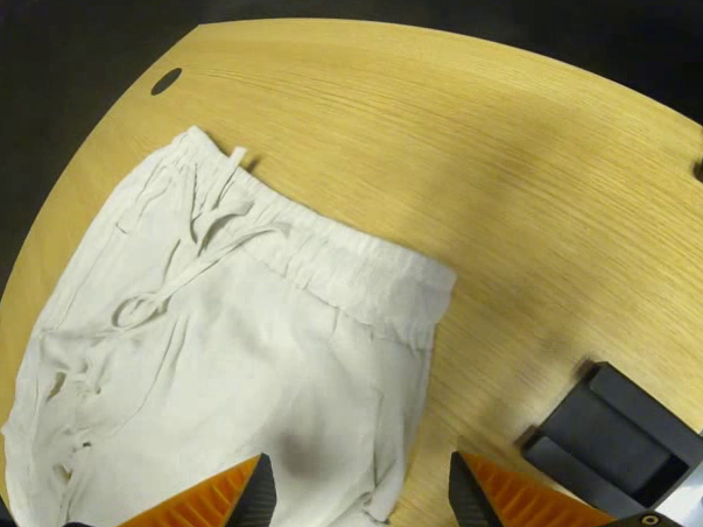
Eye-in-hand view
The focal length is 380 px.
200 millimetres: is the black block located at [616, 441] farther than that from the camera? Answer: no
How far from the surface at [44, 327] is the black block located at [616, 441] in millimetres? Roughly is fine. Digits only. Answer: 497
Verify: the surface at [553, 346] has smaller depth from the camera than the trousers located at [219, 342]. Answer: yes
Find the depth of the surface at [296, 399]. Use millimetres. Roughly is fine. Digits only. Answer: 159
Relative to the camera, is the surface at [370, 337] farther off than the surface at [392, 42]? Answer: no
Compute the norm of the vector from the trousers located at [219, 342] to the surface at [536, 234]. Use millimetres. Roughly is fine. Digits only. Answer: 171
